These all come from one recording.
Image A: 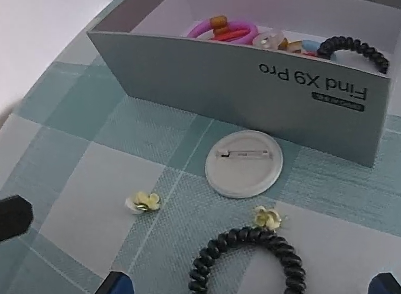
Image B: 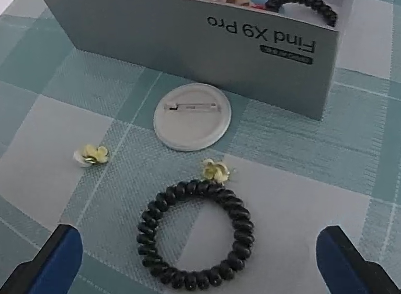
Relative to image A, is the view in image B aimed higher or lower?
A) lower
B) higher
A) lower

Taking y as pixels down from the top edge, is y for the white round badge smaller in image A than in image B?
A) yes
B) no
B) no

